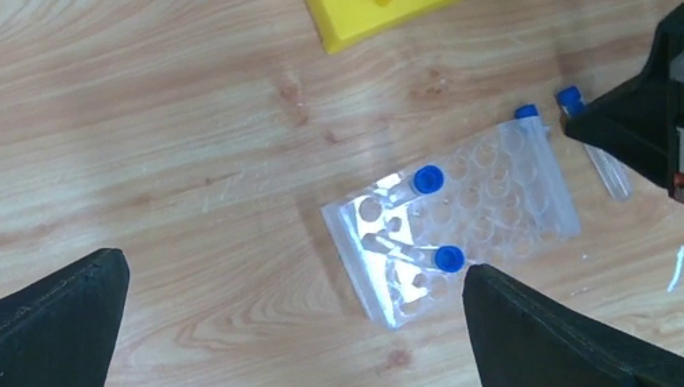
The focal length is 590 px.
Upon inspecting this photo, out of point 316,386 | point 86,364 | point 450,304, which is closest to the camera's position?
point 86,364

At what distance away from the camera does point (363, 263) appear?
330mm

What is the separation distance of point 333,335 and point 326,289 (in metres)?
0.028

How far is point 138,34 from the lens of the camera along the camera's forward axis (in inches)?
12.64

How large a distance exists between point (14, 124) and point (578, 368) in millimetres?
307

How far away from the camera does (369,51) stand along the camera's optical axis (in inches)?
14.13

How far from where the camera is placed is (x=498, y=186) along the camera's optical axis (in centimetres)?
36.4

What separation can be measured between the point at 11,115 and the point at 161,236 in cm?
10.4

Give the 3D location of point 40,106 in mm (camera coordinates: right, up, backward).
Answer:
(-164, 47, -307)

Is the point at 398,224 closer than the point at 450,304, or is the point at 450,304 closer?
the point at 398,224

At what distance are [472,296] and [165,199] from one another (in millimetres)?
225

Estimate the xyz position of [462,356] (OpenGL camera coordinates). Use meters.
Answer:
(0.075, -0.102, -0.377)

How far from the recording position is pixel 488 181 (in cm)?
36.3

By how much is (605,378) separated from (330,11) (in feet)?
0.944

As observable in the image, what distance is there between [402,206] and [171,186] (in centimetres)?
13.1

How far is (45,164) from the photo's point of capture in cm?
30.8

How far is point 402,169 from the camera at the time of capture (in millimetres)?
360

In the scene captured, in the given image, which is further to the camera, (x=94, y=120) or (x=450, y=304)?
(x=450, y=304)

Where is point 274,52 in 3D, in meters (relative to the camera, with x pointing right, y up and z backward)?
(-0.040, 0.083, -0.343)

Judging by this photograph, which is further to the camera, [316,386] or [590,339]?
[316,386]

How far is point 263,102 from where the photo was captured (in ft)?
1.119

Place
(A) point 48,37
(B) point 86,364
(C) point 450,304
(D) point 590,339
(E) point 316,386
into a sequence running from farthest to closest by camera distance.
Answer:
(C) point 450,304 → (E) point 316,386 → (A) point 48,37 → (B) point 86,364 → (D) point 590,339

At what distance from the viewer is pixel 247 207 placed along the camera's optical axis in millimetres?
339
